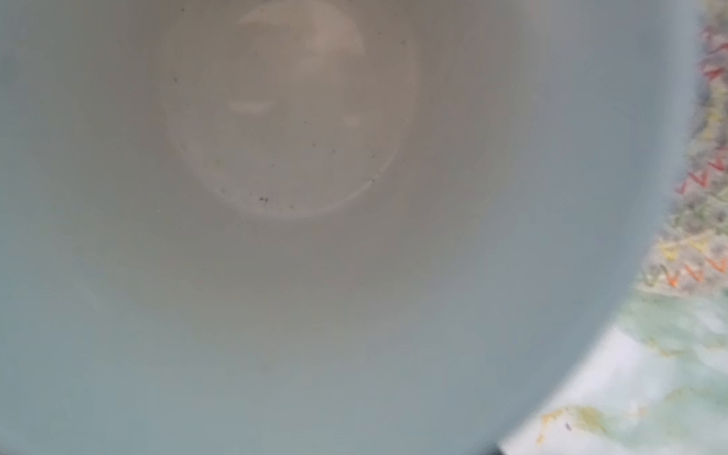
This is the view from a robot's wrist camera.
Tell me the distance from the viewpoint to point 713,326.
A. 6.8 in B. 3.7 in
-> A.
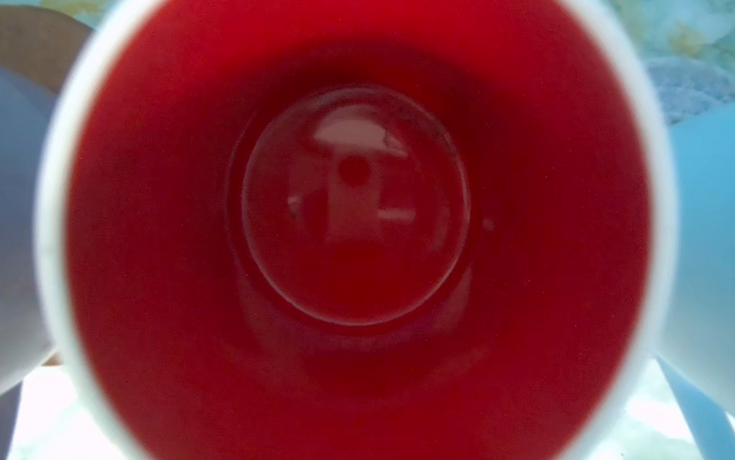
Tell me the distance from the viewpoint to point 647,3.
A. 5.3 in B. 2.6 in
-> A.
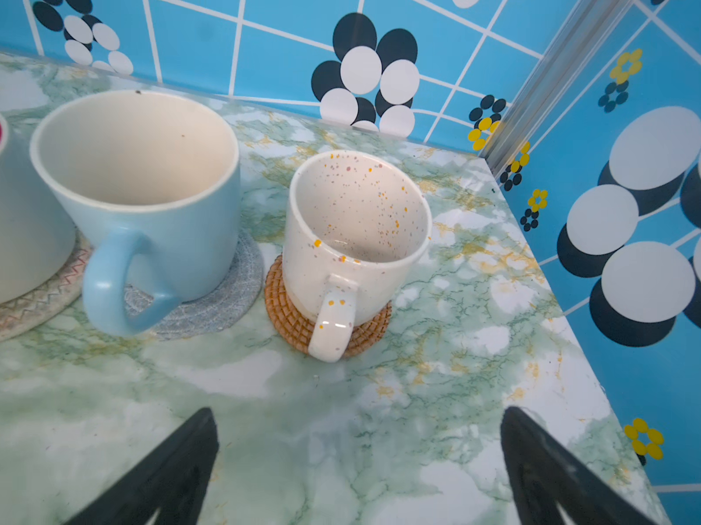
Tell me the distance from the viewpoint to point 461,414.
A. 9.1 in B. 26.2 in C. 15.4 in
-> A.
